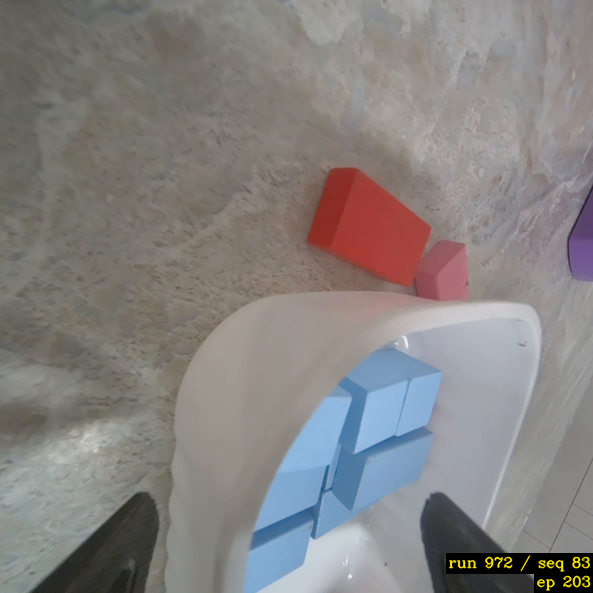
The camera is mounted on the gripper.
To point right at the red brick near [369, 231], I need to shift 31 mm to the right and 55 mm up.
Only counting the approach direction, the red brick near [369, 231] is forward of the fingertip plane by 70 mm.
